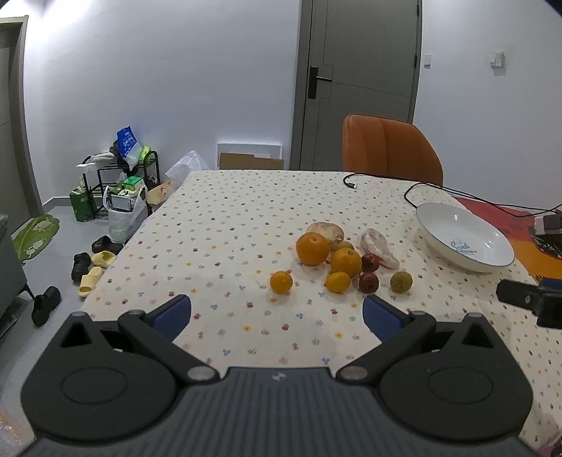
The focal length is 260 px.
Depth to point column 353, row 273, please.
1.0 feet.
Measure how far point column 242, row 100 and point column 367, row 110 are from each other.
2.8 feet.
what is distance between point column 363, row 165 and point column 157, row 169
5.2 feet.
the depth at point column 242, row 100?
5.1 feet.
How far is point column 319, row 131 located from point column 353, row 273?
5.2 feet.
is point column 367, row 110 further away than 2.9 feet from cam
Yes.
